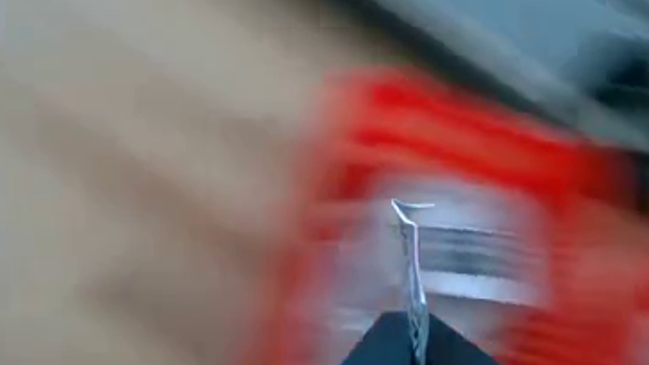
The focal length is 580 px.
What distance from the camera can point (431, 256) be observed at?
0.23 meters

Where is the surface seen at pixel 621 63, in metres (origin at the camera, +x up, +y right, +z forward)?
(0.067, 0.169, 0.325)

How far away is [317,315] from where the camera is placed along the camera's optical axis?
0.24m

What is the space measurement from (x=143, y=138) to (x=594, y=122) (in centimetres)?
22.4

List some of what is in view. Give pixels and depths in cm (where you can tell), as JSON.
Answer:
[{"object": "red baskets", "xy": [528, 324], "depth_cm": 23.4}, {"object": "thin white packet", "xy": [415, 253]}]

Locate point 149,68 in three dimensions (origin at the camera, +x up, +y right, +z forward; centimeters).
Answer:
(5.1, -8.0, 27.7)

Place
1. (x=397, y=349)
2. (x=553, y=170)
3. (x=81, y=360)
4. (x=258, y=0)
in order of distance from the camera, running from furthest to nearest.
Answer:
(x=258, y=0) > (x=553, y=170) > (x=81, y=360) > (x=397, y=349)

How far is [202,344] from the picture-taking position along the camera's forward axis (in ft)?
0.76

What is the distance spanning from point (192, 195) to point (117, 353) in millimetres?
72

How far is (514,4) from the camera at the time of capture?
1525 millimetres

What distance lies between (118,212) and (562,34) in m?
1.51

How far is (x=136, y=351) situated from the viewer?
22.7cm

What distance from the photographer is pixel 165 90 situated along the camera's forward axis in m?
0.27

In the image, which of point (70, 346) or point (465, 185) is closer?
point (70, 346)

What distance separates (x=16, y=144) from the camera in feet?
0.82

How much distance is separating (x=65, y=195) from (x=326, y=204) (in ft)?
0.36

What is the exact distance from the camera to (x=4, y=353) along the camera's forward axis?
0.22 metres
